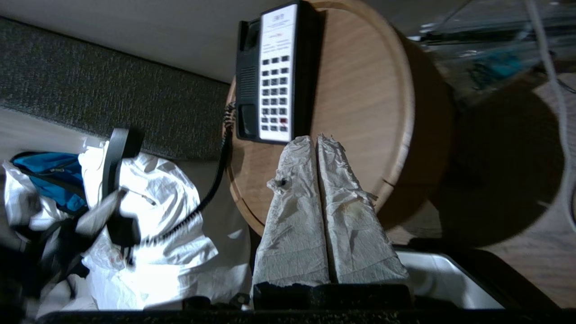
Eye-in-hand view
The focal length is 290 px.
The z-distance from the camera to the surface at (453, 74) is 0.699 metres.
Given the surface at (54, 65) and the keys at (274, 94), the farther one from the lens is the surface at (54, 65).
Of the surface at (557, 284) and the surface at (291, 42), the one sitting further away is the surface at (557, 284).
